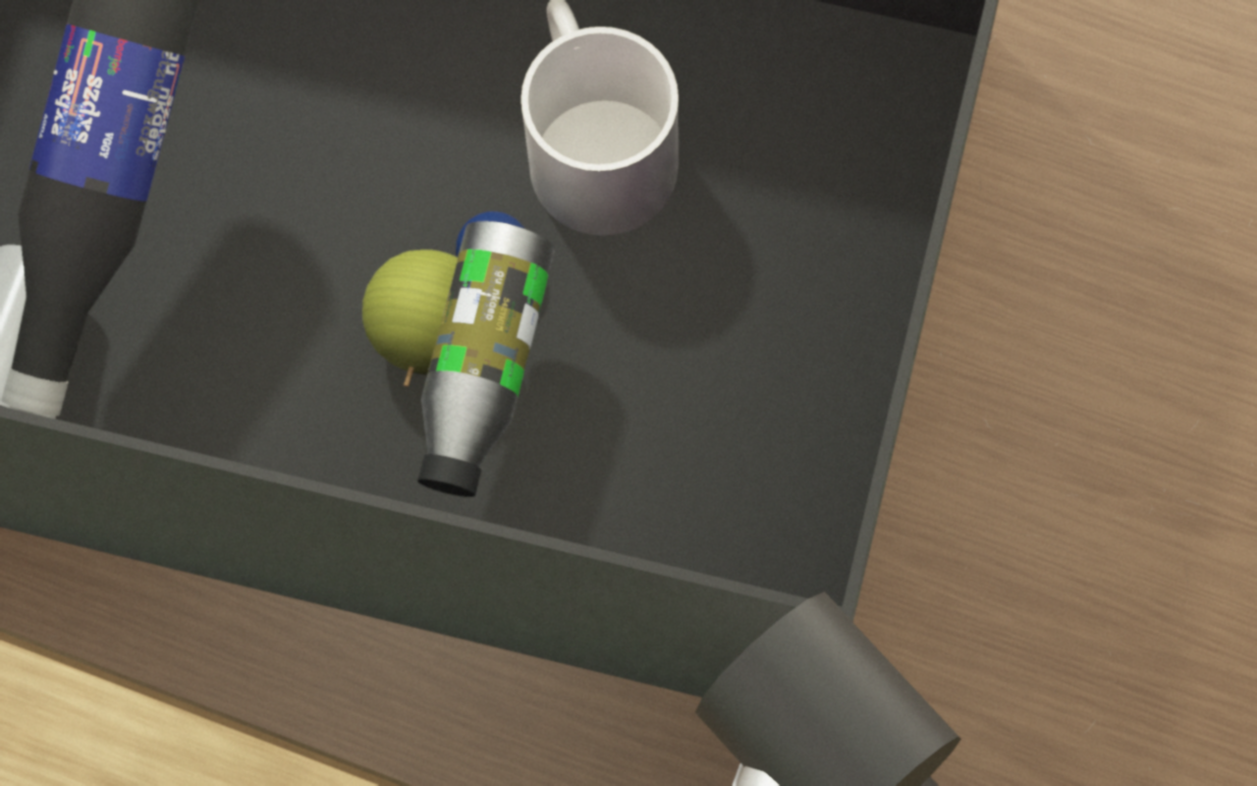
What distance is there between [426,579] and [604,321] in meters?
0.22

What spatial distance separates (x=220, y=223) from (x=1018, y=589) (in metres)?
0.47

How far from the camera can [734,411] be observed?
5.248ft

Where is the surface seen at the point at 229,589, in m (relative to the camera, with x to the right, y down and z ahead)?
(-0.207, 0.102, 1.576)

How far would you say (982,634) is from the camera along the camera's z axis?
156.2 cm

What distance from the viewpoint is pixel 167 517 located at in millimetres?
1477

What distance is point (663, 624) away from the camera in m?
1.43

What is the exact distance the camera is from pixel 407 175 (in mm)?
1646

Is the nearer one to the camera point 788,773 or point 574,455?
point 788,773

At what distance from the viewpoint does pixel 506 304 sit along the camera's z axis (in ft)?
4.98

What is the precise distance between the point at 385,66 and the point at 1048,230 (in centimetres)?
37.2

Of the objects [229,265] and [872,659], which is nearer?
[872,659]

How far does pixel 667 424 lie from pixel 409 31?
268mm

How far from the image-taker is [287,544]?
4.817 feet

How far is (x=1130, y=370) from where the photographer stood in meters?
1.61

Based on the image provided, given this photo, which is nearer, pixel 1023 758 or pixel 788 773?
pixel 788 773

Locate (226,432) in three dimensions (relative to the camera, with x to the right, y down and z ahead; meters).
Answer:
(-0.212, 0.021, 1.601)

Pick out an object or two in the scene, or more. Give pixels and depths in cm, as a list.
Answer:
- bottle [481, 351]: 151.0 cm
